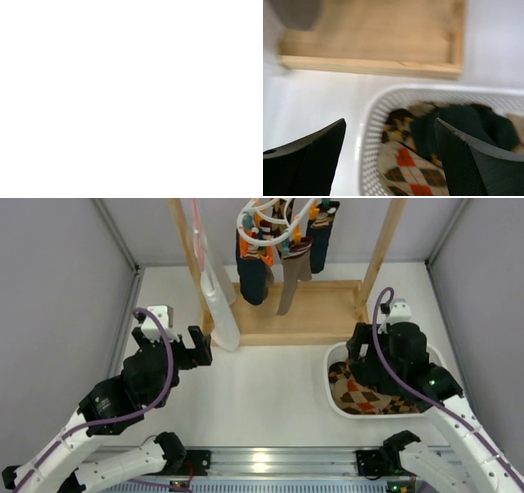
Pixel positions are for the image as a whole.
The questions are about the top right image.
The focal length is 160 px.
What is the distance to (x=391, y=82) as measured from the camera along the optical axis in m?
0.38

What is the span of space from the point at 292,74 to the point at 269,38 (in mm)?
97

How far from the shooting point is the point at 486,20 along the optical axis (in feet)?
1.20

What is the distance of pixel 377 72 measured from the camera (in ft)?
1.22

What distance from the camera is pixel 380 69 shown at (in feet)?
1.16

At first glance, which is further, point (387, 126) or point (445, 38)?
point (445, 38)

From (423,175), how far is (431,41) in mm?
291

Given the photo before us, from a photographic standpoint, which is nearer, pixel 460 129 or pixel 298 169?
pixel 298 169

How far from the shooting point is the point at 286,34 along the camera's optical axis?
0.47 meters

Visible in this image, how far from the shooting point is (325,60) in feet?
1.20

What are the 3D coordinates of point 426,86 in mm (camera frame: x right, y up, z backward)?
(56, 23, -277)

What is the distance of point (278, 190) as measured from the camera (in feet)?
0.21

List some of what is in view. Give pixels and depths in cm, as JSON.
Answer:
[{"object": "dark sock", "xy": [464, 117], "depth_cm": 27.1}]

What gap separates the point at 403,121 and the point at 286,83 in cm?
35.0

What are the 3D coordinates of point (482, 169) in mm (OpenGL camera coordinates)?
(40, -32, -71)

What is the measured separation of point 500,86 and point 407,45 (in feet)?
0.73

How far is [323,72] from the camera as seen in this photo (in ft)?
1.38
